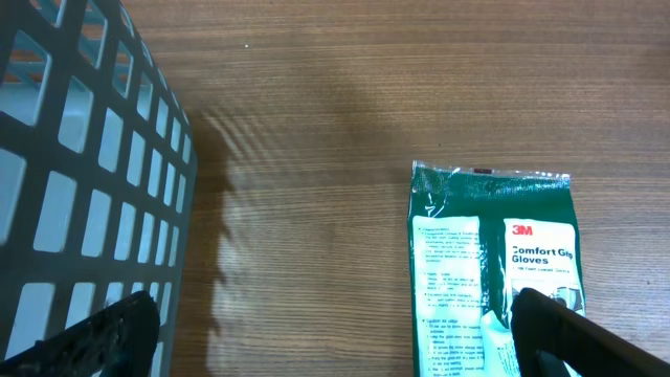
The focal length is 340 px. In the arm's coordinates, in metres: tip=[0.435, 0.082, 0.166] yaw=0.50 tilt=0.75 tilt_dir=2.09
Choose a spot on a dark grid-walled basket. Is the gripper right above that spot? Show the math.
Dark grid-walled basket: at (98, 162)
Going straight down, the gripper lands at: (338, 297)
Gap right in the picture: about -0.100 m
Gap up in the picture: about 0.056 m
Picture right, in the arm's axes = (cos(yaw), sin(yaw)) = (cos(0.50), sin(0.50)) = (0.878, 0.479)
Picture up, in the arm's axes = (-sin(yaw), cos(yaw)) = (-0.479, 0.878)
Move = gap right * picture right + gap up * picture up = -0.100 * (0.878, 0.479) + 0.056 * (-0.479, 0.878) = (-0.115, 0.001) m
New position = tip + move = (0.435, 0.082) + (-0.115, 0.001) = (0.320, 0.083) m
Length of the move = sqrt((-0.115)^2 + 0.001^2) = 0.115 m
Lined up (within 0.02 m)? 0.115 >= 0.02, so no
